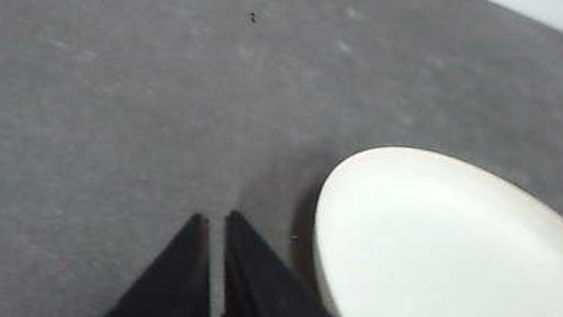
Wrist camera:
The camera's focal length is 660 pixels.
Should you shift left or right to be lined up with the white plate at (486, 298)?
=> I'd say right.
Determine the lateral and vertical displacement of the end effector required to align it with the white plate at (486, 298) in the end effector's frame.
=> Move 133 mm right and 152 mm down.
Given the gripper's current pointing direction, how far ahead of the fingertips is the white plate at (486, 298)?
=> Around 169 mm forward.
